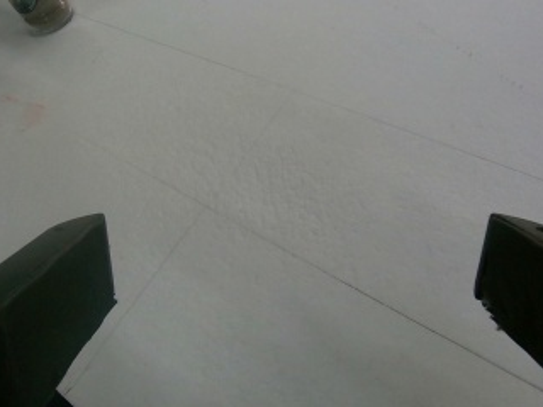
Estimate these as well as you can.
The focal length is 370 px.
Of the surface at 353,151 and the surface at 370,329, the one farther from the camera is the surface at 353,151.
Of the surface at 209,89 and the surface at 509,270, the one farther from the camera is the surface at 209,89.
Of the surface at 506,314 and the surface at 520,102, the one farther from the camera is the surface at 520,102.
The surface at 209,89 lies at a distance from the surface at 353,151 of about 0.10 metres.
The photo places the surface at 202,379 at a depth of 0.16 metres.
